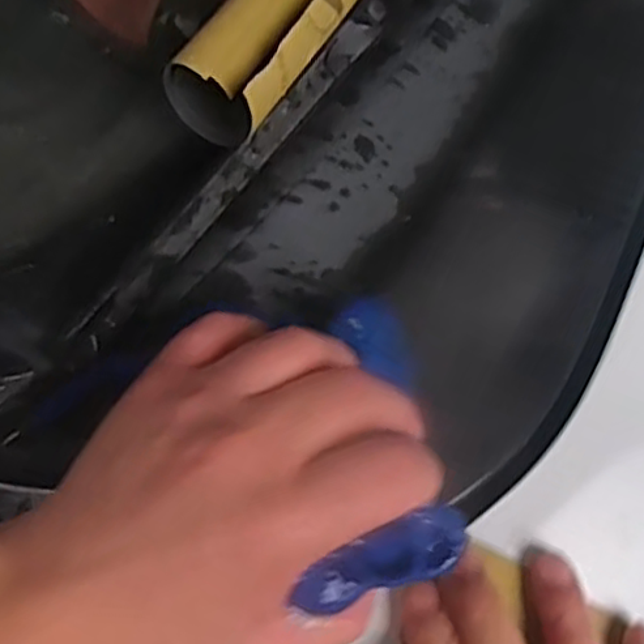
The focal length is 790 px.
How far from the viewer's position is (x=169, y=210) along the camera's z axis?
33.8 cm

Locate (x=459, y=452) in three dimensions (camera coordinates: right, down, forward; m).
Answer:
(0.056, 0.053, 0.313)

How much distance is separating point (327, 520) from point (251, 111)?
7.10 inches

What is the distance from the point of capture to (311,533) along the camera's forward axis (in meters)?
0.22

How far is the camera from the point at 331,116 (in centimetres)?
39.1

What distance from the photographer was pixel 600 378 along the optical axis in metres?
0.33

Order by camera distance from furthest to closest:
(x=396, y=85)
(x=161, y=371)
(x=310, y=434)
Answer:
(x=396, y=85)
(x=161, y=371)
(x=310, y=434)

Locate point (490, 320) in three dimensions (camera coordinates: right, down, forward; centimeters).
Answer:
(7.4, 0.0, 34.8)

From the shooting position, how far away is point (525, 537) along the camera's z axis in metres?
0.29

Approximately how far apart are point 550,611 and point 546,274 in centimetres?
15.1

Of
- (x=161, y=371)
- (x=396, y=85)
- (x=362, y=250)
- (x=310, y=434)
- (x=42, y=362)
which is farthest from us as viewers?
(x=396, y=85)

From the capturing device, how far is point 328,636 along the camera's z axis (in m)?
0.25

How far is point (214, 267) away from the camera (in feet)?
1.14

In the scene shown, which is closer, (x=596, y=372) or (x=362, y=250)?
(x=596, y=372)

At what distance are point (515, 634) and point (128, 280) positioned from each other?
0.20m

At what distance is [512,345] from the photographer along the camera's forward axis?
1.117 feet

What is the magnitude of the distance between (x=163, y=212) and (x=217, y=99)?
0.167 feet

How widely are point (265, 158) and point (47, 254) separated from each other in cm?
10.5

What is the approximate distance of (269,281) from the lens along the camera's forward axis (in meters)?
0.35

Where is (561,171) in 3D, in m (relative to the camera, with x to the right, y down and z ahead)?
(0.111, -0.068, 0.377)

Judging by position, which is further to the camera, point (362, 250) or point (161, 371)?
point (362, 250)

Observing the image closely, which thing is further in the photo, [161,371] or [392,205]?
[392,205]
